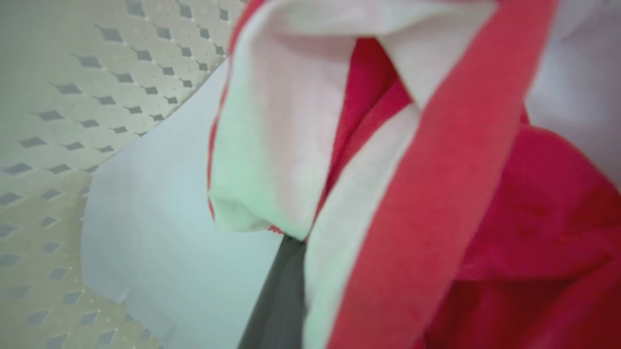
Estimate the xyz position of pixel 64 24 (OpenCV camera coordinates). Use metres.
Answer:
(-0.086, -0.056, 0.076)

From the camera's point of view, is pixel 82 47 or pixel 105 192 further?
pixel 105 192

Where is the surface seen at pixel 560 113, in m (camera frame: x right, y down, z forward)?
(0.217, -0.063, 0.195)

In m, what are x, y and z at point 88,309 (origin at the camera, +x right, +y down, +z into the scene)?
(-0.118, 0.066, 0.120)

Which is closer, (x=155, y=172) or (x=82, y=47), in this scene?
(x=82, y=47)

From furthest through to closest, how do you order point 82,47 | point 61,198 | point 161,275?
1. point 161,275
2. point 61,198
3. point 82,47

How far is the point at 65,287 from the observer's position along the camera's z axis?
0.377 feet

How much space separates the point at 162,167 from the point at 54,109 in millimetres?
52

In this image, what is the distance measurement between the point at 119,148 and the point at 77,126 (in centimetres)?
2.6

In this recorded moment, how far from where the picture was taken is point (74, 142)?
0.365 feet

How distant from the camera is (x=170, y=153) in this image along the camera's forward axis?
0.136 m

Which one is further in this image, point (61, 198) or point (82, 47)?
point (61, 198)

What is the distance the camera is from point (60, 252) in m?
0.117

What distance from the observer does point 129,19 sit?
92 mm

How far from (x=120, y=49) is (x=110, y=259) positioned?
107 millimetres

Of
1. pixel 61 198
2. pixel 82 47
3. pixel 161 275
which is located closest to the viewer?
pixel 82 47

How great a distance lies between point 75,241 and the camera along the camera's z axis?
123mm

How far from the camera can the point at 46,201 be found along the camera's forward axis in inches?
4.45

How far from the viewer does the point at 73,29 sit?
8.0cm

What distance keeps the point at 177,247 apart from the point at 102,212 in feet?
0.149

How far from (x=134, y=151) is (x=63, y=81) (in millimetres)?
47

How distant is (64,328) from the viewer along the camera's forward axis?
0.106m
